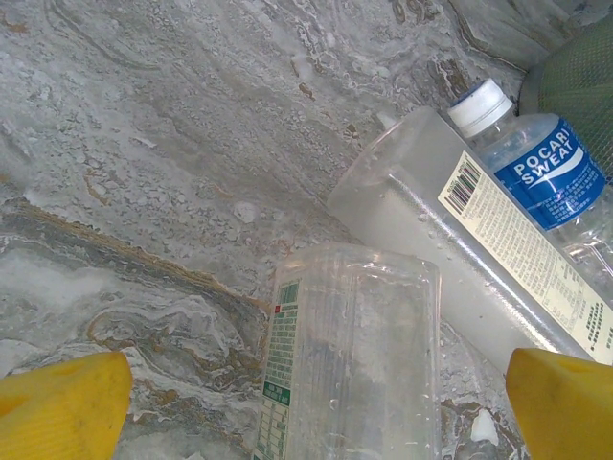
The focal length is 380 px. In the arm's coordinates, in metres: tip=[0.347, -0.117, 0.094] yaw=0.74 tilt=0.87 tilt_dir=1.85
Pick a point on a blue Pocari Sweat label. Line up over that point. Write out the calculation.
Blue Pocari Sweat label: pixel (556, 181)
Going straight down, the gripper lands at: (230, 363)
Offset right in the picture: about 0.156 m
Offset up in the picture: about 0.092 m
Picture right, in the arm's axes = (cos(yaw), sin(yaw)) = (cos(0.74), sin(0.74)) = (0.738, 0.674)
Picture up, in the arm's axes = (-sin(yaw), cos(yaw)) = (-0.674, 0.738)
Move = offset right * picture right + offset up * picture up = 0.156 * (0.738, 0.674) + 0.092 * (-0.674, 0.738) = (0.053, 0.173) m
Target = tip + move = (0.347, -0.117) + (0.053, 0.173) = (0.400, 0.056) m
Distance to move = sqrt(0.053^2 + 0.173^2) = 0.181 m
Lined up to begin with (within 0.02 m)? 0.181 >= 0.02, so no
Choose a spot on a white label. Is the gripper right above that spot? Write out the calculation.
White label: pixel (471, 195)
Going straight down, the gripper lands at: (230, 363)
Offset right in the picture: about 0.085 m
Offset up in the picture: about 0.069 m
Picture right, in the arm's axes = (cos(yaw), sin(yaw)) = (cos(0.74), sin(0.74)) = (0.738, 0.674)
Picture up, in the arm's axes = (-sin(yaw), cos(yaw)) = (-0.674, 0.738)
Move = offset right * picture right + offset up * picture up = 0.085 * (0.738, 0.674) + 0.069 * (-0.674, 0.738) = (0.016, 0.108) m
Target = tip + move = (0.347, -0.117) + (0.016, 0.108) = (0.363, -0.009) m
Distance to move = sqrt(0.016^2 + 0.108^2) = 0.109 m
Lined up (within 0.02 m)? 0.109 >= 0.02, so no
